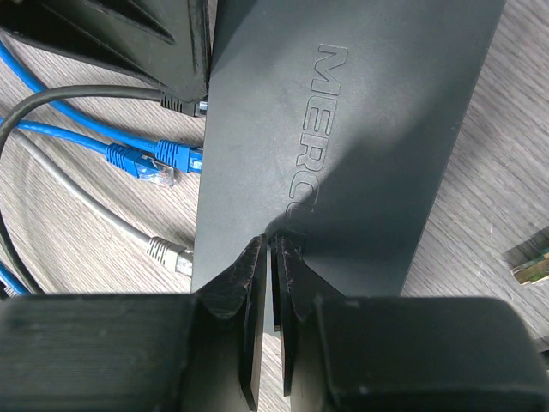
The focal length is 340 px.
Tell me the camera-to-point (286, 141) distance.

About 137 millimeters

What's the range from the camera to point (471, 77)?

About 108 millimeters

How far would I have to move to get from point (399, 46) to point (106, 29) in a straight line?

About 100 millimeters

